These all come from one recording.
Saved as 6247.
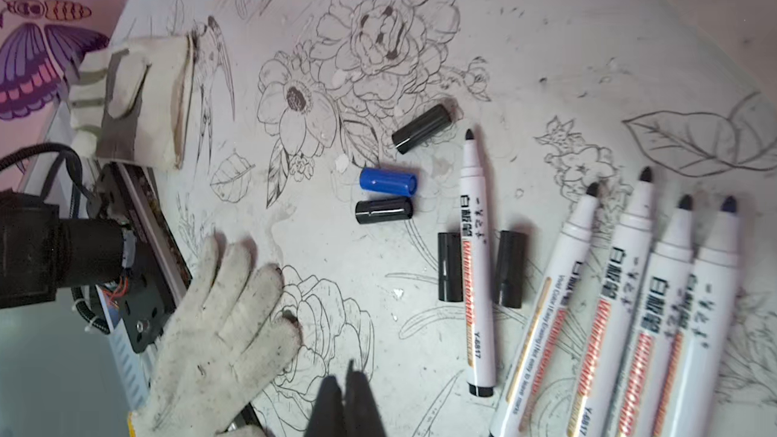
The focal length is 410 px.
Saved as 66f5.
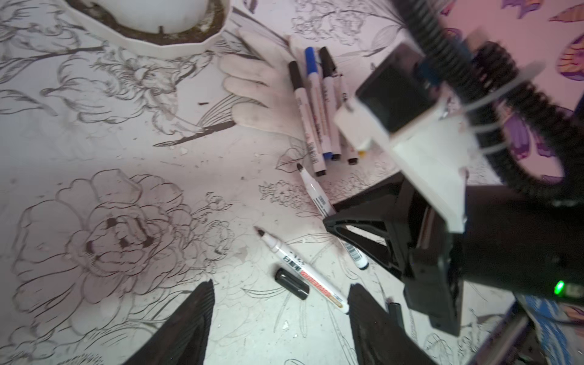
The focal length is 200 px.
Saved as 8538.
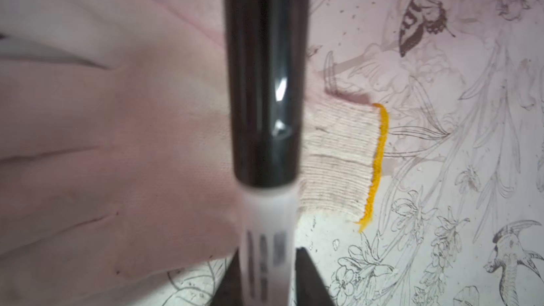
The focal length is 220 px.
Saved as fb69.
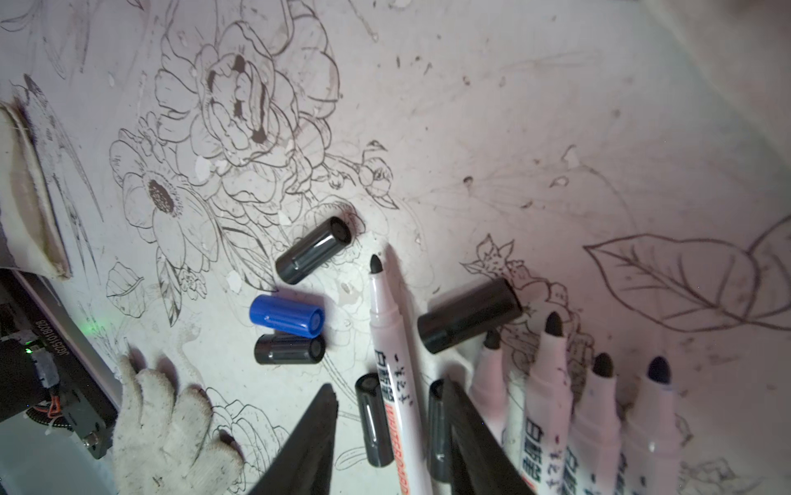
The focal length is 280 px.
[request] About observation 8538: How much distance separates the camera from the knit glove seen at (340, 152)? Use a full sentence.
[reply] The distance between the lens and the knit glove seen at (340, 152) is 12.4 cm.
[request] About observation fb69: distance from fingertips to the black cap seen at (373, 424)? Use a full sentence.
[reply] Measured from the fingertips, the black cap seen at (373, 424) is 3.4 cm away.
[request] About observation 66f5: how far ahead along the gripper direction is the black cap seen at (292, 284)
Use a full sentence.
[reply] Measured along the approach axis, the fingertips are short of the black cap seen at (292, 284) by 6.8 cm.
